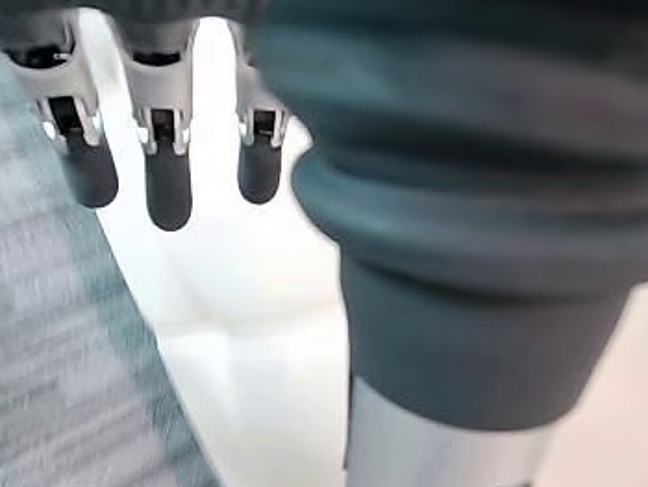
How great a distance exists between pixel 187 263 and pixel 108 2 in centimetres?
30.7

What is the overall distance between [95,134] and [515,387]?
127mm

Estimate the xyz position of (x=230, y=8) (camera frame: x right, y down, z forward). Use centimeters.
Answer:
(-1.1, -2.7, 7.0)

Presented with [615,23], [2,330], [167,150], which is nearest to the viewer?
[615,23]

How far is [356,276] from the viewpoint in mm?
64

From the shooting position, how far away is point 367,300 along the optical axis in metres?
0.064

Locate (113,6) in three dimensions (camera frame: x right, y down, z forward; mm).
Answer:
(-28, -31, 75)

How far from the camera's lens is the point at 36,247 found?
1.806 feet

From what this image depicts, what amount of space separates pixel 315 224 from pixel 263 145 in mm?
104

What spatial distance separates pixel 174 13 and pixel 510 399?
0.205ft

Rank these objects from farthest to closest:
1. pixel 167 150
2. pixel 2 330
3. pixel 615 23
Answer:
pixel 2 330 → pixel 167 150 → pixel 615 23

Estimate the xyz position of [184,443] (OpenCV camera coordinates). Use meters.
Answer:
(-0.156, 0.222, 0.586)

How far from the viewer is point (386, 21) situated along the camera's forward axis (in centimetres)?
5.2

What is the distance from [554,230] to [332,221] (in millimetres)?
21

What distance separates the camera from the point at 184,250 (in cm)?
37.2

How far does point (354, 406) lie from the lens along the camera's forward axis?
0.244 ft

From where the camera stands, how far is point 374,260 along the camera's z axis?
0.196 feet

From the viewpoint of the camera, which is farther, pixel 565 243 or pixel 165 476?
pixel 165 476

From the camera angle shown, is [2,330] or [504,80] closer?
[504,80]

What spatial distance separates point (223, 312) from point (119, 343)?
273mm

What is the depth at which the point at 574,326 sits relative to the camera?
0.060 meters

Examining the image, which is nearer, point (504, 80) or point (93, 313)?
point (504, 80)

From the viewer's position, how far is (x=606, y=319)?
0.062 metres
